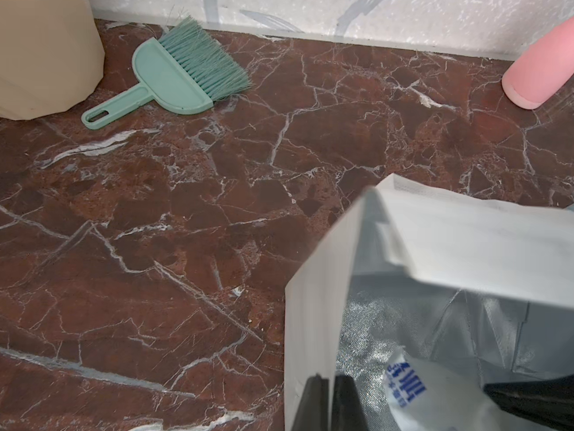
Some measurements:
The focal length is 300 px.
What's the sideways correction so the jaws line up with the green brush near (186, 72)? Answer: 19.0 cm left to line up with the green brush near (186, 72).
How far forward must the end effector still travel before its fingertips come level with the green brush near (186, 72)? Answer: Approximately 37.2 cm.
